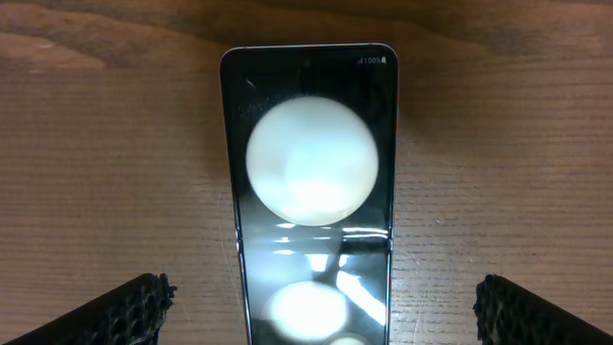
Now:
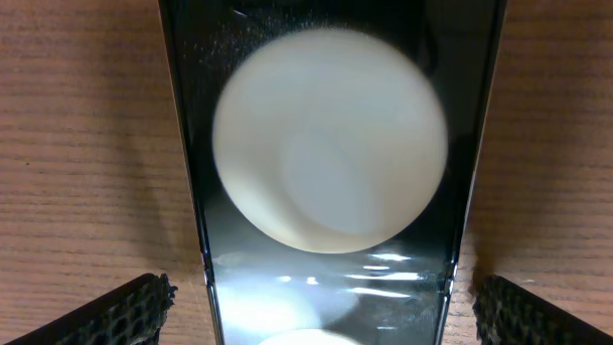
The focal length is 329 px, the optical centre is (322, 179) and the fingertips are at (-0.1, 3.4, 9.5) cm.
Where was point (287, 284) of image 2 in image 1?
[290, 247]
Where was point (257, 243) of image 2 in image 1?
[271, 221]
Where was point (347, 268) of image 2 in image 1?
[326, 235]
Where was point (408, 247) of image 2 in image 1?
[362, 220]
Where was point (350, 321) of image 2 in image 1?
[331, 273]
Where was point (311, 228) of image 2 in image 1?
[303, 210]
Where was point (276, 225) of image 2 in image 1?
[282, 208]
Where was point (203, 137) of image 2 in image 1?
[241, 155]
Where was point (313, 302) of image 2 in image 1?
[306, 260]
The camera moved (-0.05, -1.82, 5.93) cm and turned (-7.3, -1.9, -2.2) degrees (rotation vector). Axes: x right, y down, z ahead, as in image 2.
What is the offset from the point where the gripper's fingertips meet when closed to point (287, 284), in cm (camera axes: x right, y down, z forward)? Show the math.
Match in image 1: (290, 247)
Lens distortion: small
With the camera's turn undone = (290, 247) rotated by (7.3, 1.9, 2.2) degrees = (300, 203)
Parallax in y = 203 − 284 = -81 px
Pixels from centre = 203 − 179 = 24 px
Depth = (focal length × move down − pixels from centre × move ahead) / parallax = (329 × (-1.82) − 24 × 5.93) / (-81) = (-598.78 − 142.32) / (-81) = -741.1 / (-81) = 9.1 cm
Right of the camera = (x − centre x) × depth / focal length = (287 − 322) × 9.1 / 329 = -1.0 cm
Down from the camera = (y − centre y) × depth / focal length = (284 − 179) × 9.1 / 329 = 2.9 cm
Offset = (right, down, depth) − fingertips = (-1.0, 2.9, 9.1) − (-0.1, 3.4, 9.5) = (-0.9, -0.5, -0.4) cm
Between the fingers? yes
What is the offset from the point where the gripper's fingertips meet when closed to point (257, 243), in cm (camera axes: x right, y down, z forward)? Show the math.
Match in image 1: (271, 221)
Lens distortion: small
With the camera's turn undone = (271, 221) rotated by (7.3, 1.9, 2.2) degrees = (282, 177)
Parallax in y = 177 − 243 = -66 px
Pixels from centre = 177 − 179 = -2 px
Depth = (focal length × move down − pixels from centre × move ahead) / parallax = (329 × (-1.82) − (-2) × 5.93) / (-66) = (-598.78 − (-11.86)) / (-66) = -586.92 / (-66) = 8.9 cm
Right of the camera = (x − centre x) × depth / focal length = (257 − 322) × 8.9 / 329 = -1.8 cm
Down from the camera = (y − centre y) × depth / focal length = (243 − 179) × 8.9 / 329 = 1.7 cm
Offset = (right, down, depth) − fingertips = (-1.8, 1.7, 8.9) − (-0.1, 3.4, 9.5) = (-1.7, -1.7, -0.6) cm
Between the fingers? maybe
